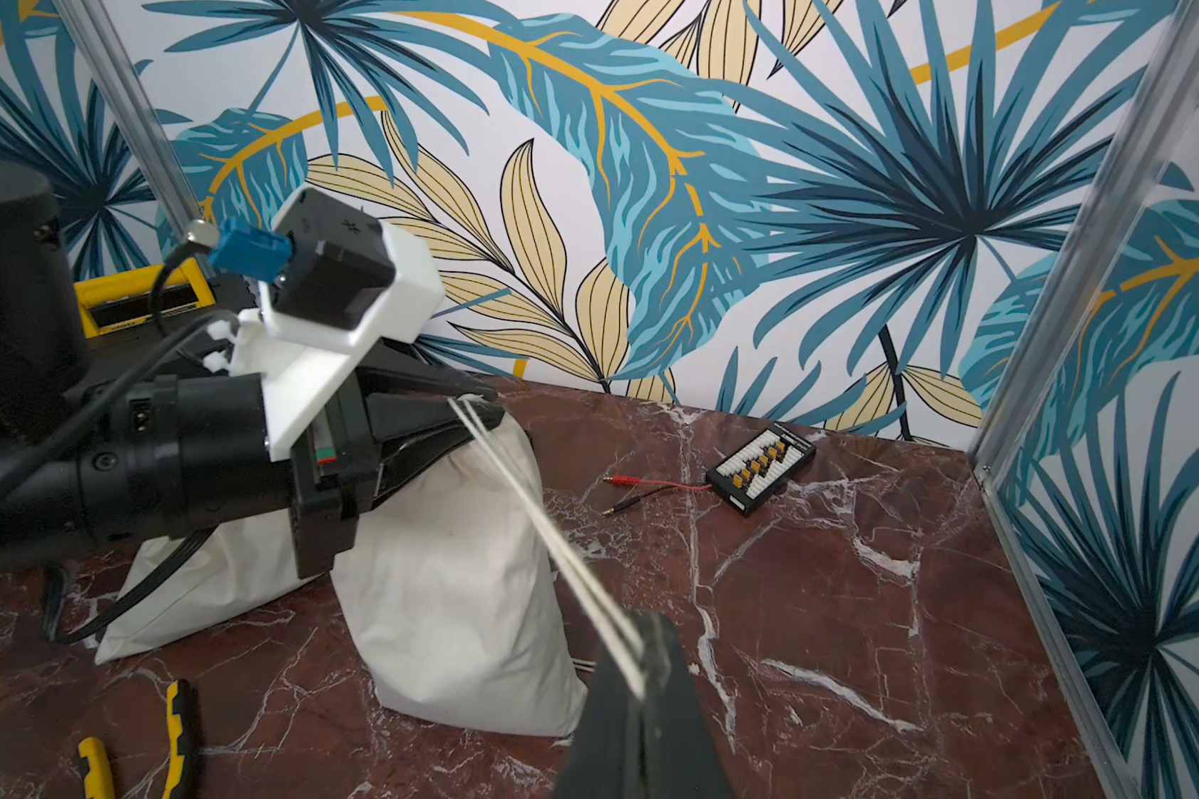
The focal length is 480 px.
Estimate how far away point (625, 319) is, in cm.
70.3
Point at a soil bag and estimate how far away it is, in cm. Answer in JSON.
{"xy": [447, 580], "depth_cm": 28.8}
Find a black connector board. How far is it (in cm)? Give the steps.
Position in the image: (761, 469)
Edge pixels: (744, 444), (778, 488)
Apparent size = √((778 - 744)² + (488 - 444)²) = 56 px
Physical size ≈ 6.8 cm
Distance from the camera = focal length · physical size / apparent size = 480 · 6.8 / 56 = 58.3 cm
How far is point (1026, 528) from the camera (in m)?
0.594
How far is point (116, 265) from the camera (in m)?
0.694
